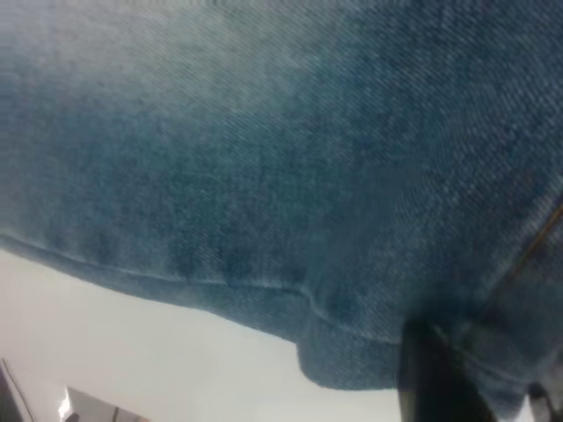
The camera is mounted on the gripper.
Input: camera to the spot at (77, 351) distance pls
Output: 22.1 centimetres
